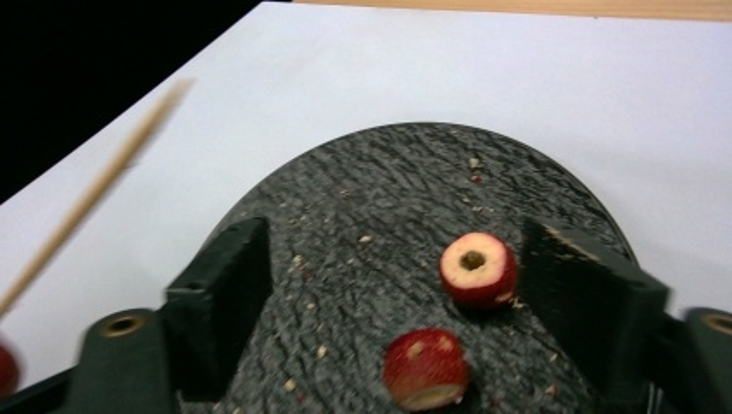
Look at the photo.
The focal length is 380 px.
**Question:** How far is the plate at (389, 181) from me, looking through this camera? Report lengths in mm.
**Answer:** 209 millimetres

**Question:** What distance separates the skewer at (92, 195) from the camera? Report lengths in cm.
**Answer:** 34 centimetres

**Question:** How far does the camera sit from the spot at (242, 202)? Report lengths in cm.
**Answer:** 23 centimetres

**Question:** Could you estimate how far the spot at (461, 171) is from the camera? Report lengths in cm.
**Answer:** 20 centimetres

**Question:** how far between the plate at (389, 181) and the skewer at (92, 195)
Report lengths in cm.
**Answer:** 29 centimetres

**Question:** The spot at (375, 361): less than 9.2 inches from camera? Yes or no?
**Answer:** Yes

